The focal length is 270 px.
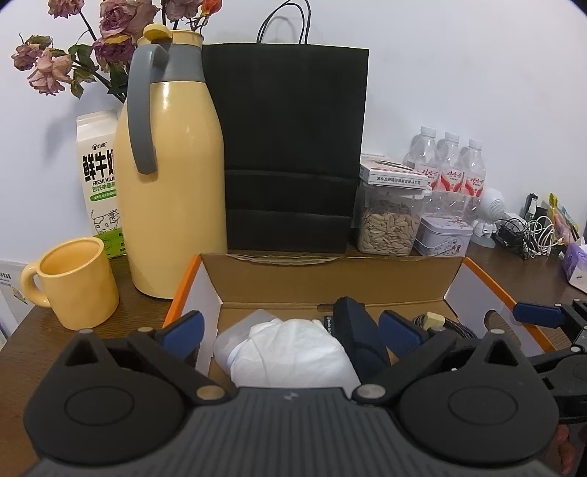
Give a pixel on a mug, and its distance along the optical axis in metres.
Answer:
(73, 283), 0.214 metres

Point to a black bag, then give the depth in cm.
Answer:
(290, 147), 38.2 cm

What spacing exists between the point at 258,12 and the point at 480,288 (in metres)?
0.56

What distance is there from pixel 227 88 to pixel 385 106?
0.973 feet

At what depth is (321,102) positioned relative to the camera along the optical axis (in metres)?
0.35

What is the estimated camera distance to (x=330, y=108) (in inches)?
13.88

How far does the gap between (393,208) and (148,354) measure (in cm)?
40.3

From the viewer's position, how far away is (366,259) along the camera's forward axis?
289mm

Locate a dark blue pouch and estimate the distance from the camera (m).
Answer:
[358,330], 0.201 m

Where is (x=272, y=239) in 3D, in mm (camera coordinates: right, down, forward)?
(-31, -10, 435)

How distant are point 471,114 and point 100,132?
2.288ft

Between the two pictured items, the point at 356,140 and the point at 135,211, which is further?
the point at 356,140

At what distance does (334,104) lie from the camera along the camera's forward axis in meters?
0.35

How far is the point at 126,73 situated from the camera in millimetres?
304

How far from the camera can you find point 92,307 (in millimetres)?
238

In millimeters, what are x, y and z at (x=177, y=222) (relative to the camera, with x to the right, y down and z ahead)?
(-120, -23, 271)

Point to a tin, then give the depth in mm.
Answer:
(444, 235), 425 mm

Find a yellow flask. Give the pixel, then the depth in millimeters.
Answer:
(172,184), 252 millimeters

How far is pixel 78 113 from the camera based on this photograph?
0.41 m

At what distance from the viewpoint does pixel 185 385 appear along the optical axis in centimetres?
6.1

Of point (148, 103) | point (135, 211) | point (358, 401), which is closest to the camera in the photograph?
point (358, 401)

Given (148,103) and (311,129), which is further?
(311,129)

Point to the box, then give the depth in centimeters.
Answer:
(330,279), 29.8 centimeters
